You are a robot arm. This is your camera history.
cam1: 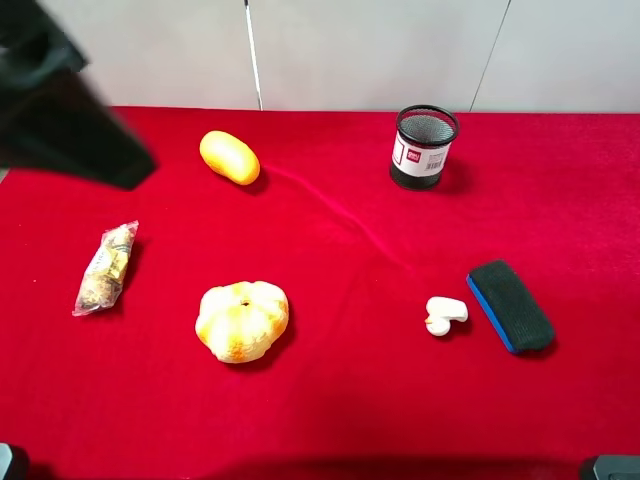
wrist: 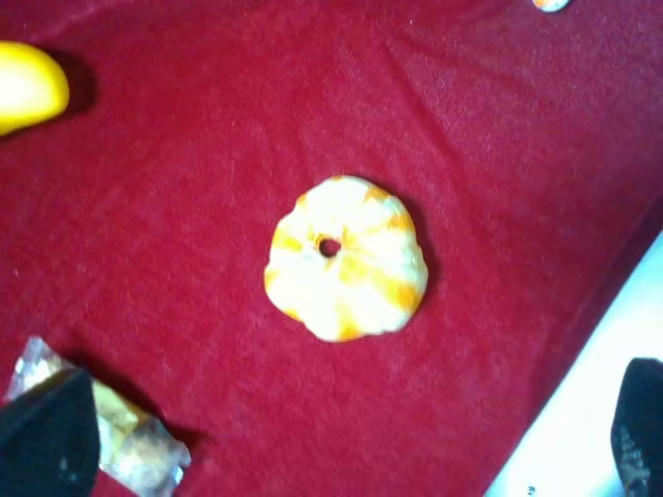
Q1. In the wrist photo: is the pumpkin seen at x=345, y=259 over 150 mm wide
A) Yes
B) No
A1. B

